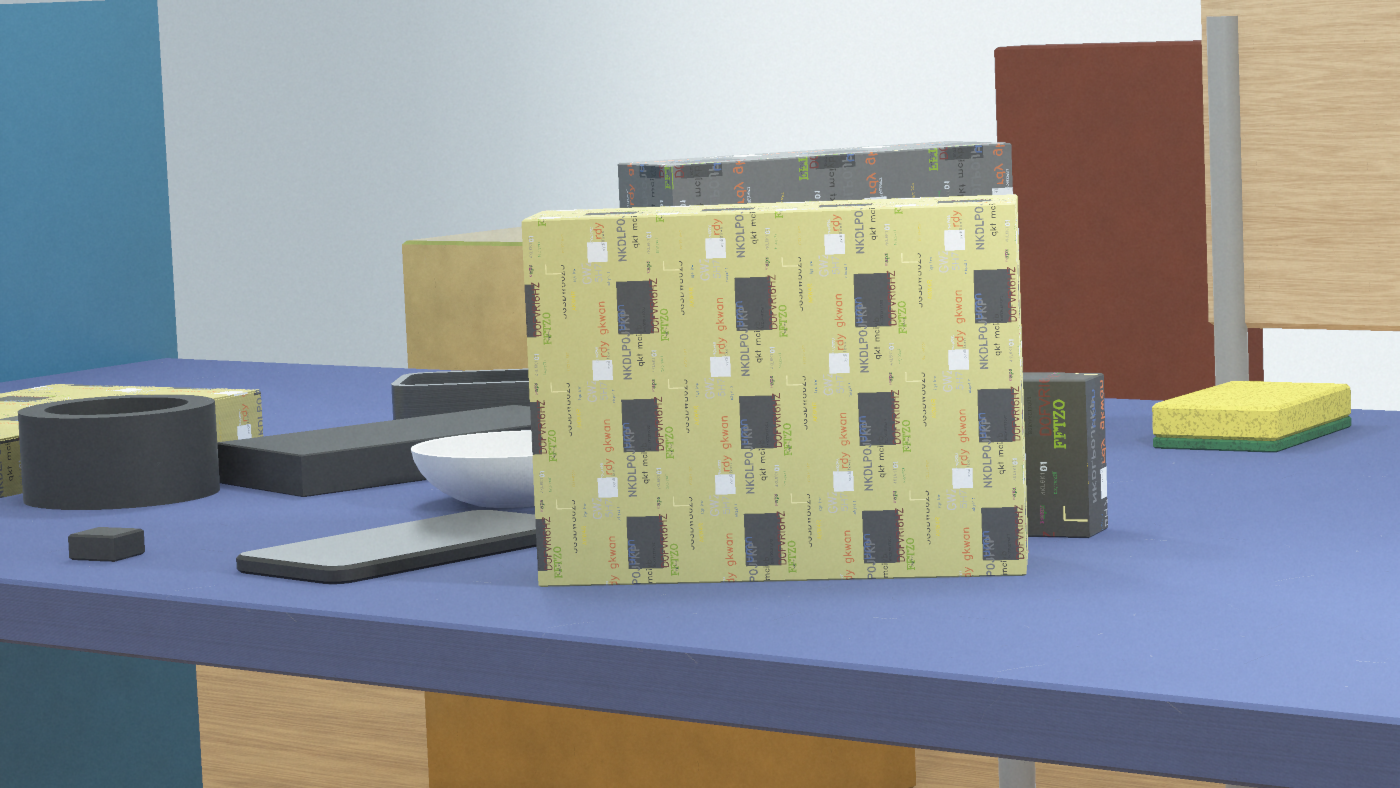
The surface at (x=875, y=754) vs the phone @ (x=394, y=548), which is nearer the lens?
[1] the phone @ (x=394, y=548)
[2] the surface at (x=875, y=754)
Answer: 1
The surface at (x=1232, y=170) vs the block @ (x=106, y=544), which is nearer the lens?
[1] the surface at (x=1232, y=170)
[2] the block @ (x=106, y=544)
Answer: 2
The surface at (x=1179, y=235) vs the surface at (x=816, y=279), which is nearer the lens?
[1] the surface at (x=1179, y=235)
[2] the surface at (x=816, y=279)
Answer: 2
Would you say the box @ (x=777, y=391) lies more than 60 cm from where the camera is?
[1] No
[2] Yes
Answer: 2
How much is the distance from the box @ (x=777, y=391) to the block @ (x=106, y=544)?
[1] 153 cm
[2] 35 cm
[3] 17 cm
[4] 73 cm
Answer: 2
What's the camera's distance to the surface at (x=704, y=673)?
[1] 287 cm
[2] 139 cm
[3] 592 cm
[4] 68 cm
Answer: 2
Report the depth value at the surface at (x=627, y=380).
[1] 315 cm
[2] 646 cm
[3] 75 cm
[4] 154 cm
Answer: 4
